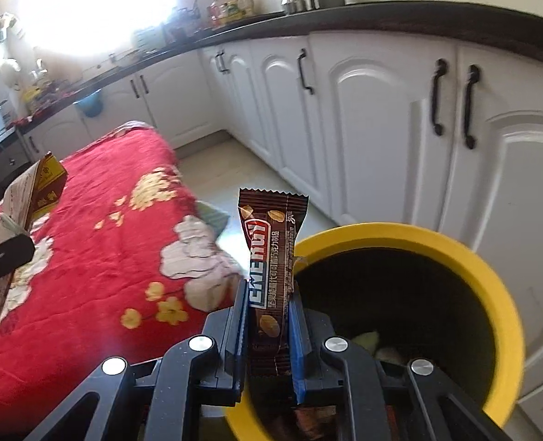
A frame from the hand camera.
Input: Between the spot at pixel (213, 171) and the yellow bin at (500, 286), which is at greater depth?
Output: the spot at pixel (213, 171)
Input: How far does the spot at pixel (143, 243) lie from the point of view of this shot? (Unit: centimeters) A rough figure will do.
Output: 26 cm
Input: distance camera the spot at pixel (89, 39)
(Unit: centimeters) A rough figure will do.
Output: 147 cm
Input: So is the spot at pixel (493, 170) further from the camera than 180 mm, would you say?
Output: yes
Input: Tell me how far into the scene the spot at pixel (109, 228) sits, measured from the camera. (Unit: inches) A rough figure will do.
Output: 12 in
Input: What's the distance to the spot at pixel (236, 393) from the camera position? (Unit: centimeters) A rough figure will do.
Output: 6 cm
